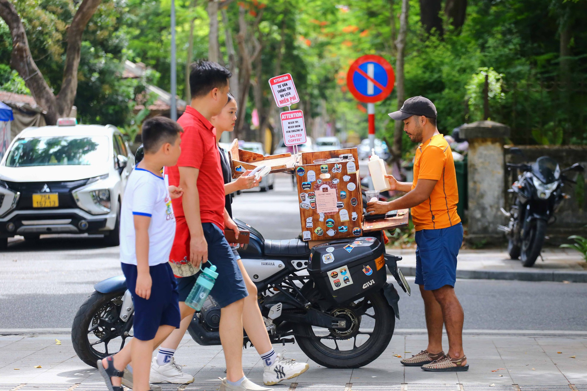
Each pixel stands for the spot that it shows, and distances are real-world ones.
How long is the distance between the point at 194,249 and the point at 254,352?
128 inches

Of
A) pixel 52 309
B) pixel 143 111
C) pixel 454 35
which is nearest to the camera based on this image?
pixel 52 309

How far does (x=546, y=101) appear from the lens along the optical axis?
942 inches

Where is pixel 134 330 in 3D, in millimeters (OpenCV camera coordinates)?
(-842, 717, 7437)

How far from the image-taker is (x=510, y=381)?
9.05m

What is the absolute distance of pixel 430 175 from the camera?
948cm

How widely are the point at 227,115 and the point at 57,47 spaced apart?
89.8 ft

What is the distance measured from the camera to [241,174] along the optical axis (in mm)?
9414

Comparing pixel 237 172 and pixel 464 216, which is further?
pixel 464 216

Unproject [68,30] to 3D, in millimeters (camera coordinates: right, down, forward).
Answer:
(-5391, -3948, 33531)

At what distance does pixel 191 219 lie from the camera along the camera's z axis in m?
7.84

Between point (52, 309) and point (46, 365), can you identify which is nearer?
point (46, 365)

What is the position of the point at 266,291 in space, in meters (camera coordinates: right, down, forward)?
(-0.19, 0.68, 9.95)

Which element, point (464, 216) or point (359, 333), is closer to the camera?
point (359, 333)

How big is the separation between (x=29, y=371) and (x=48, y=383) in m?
0.63

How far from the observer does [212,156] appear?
8.20 meters

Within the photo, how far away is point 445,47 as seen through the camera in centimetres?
3359

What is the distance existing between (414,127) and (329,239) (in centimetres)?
101

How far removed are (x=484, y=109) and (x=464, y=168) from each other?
64.7 inches

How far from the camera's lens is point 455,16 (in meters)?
36.8

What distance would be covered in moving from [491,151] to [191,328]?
42.6 ft

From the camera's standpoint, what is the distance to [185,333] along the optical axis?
495 inches

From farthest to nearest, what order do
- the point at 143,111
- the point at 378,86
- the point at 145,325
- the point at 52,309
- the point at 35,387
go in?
1. the point at 143,111
2. the point at 378,86
3. the point at 52,309
4. the point at 35,387
5. the point at 145,325
